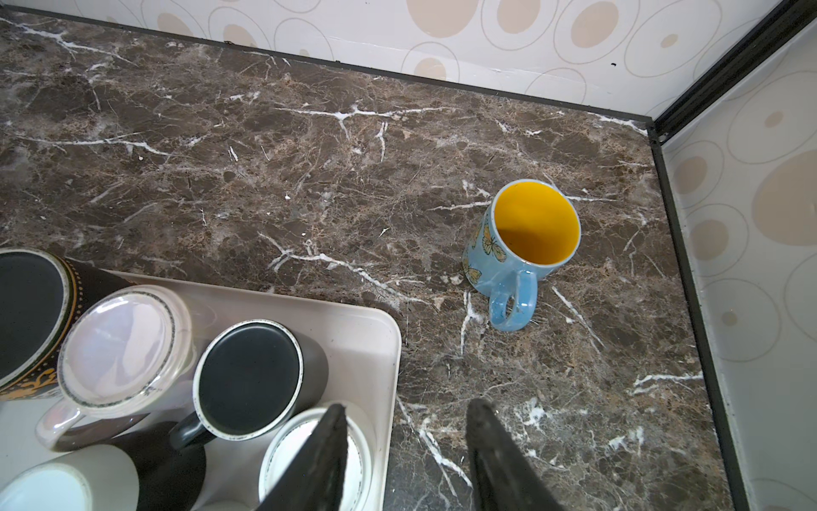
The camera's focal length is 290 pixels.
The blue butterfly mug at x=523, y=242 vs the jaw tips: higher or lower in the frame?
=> The blue butterfly mug at x=523, y=242 is higher in the frame.
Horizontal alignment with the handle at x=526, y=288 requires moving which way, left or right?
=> right
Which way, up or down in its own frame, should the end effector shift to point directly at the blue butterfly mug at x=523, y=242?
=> Move down.
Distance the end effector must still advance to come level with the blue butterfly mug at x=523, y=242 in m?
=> Estimated 0.240 m.
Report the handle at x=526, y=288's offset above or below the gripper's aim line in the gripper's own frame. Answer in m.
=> You'd move 0.051 m down.
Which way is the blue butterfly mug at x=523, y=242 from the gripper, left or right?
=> Right, I think.
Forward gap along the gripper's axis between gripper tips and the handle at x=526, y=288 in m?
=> Still 0.148 m.
